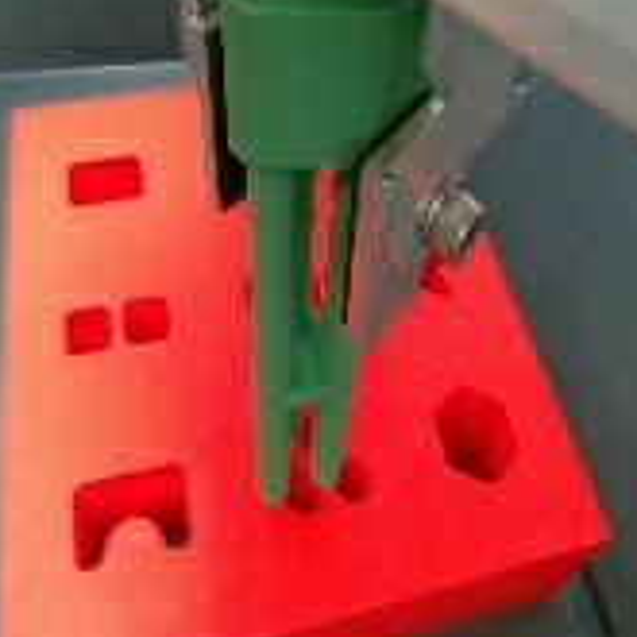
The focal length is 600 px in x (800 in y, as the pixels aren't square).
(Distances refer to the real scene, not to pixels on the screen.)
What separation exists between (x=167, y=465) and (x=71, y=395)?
4.6cm

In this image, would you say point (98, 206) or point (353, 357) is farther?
point (98, 206)

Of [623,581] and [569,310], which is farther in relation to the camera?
[569,310]

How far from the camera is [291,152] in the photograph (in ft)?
0.389

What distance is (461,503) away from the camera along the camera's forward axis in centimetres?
23.9

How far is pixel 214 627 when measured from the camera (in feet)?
0.664

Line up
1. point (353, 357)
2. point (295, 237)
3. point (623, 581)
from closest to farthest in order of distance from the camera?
point (295, 237) → point (353, 357) → point (623, 581)

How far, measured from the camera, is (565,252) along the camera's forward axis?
1.073 ft

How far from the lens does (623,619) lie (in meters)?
0.265

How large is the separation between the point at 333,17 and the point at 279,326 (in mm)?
69

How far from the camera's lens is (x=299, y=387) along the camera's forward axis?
176 millimetres

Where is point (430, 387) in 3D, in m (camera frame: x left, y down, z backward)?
(-0.048, 0.023, -0.263)

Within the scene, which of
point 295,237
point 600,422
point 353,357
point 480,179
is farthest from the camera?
point 480,179

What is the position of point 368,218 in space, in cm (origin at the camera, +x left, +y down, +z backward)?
(-1.0, -1.4, -11.8)

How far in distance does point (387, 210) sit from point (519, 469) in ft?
0.538

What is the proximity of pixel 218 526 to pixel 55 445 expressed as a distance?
6.8cm

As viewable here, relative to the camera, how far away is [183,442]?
0.234 meters

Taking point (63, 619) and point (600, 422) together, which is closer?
point (63, 619)

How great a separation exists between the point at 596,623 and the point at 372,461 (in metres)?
0.125

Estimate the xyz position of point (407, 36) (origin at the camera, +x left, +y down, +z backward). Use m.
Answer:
(-0.015, -0.035, -0.104)

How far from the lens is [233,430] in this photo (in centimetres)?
23.9

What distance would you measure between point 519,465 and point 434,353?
0.165 ft

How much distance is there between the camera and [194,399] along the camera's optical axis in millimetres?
243
